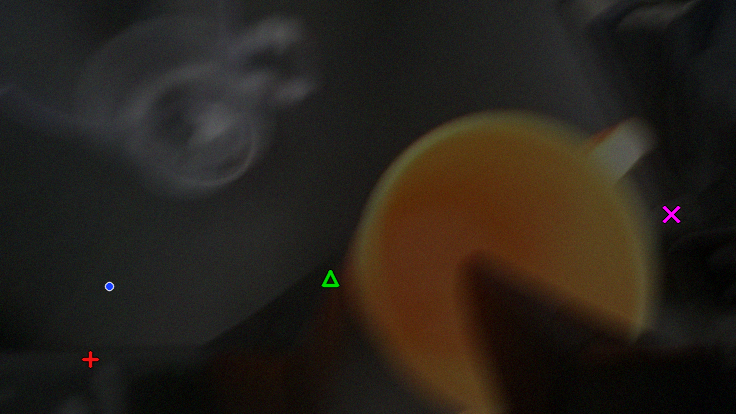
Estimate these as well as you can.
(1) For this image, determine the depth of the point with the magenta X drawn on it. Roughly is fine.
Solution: 218 millimeters
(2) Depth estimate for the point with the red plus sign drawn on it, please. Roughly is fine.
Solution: 35 millimeters
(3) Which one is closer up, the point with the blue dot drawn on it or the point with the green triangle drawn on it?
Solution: The point with the green triangle drawn on it
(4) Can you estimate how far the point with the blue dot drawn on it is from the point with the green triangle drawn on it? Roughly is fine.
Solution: 144 millimeters
